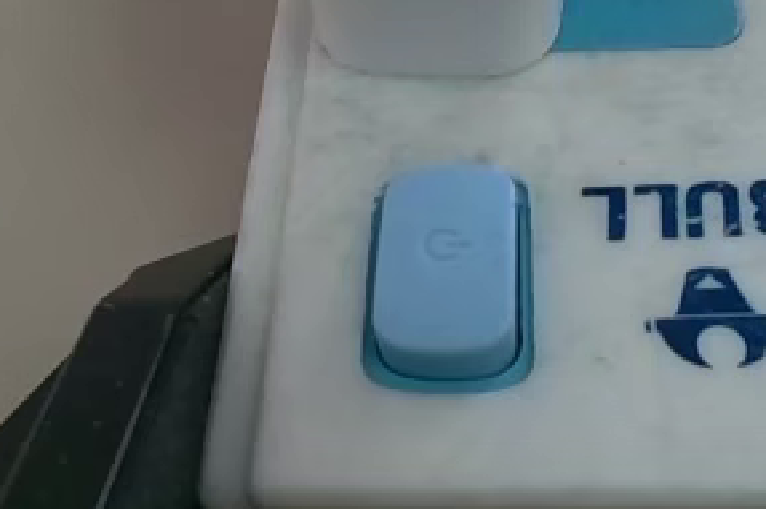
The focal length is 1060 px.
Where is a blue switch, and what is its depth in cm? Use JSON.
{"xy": [449, 281], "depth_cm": 8.2}
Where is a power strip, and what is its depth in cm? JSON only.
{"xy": [671, 214], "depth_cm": 8.8}
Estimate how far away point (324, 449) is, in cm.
7.6
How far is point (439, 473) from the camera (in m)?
0.07
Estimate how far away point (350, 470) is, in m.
0.07
